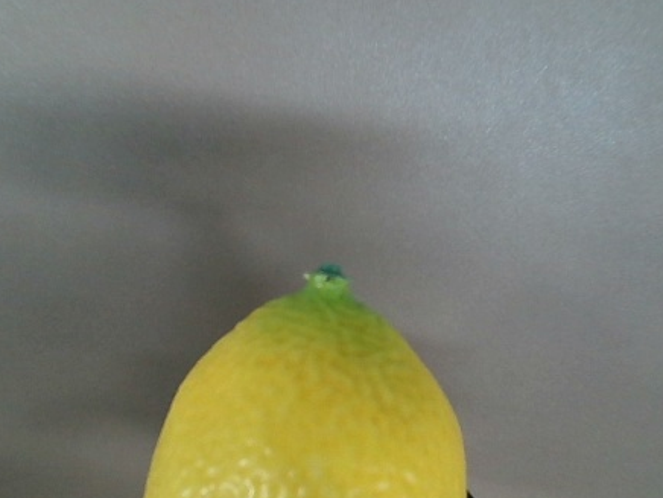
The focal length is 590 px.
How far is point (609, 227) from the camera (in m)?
0.217
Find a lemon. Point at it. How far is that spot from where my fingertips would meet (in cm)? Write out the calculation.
Where the fingertips would meet: at (319, 469), depth ≈ 16.4 cm
Lemon: at (304, 489), depth ≈ 8.4 cm
Forward = object depth - fingertip depth = 8.4 - 16.4 = -8.0 cm
Right of the fingertips ≈ 0.3 cm
Down from the fingertips ≈ -2.6 cm
Distance = sqrt(forward^2 + right^2 + down^2) = sqrt((-8.0)^2 + 0.3^2 + (-2.6)^2) = 8.4 cm
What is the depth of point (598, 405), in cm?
23.3
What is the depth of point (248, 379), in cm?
9.6
